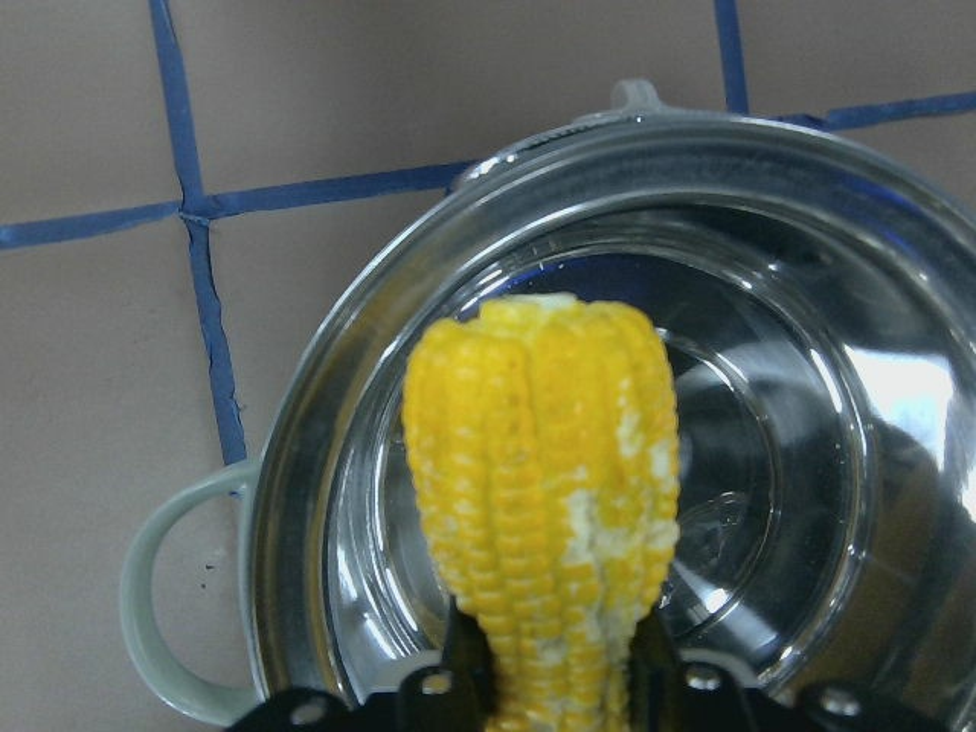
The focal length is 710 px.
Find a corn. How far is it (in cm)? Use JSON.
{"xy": [540, 423], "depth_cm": 11.8}
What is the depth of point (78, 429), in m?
0.31
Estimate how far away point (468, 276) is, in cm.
19.1
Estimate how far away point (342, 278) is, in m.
0.31
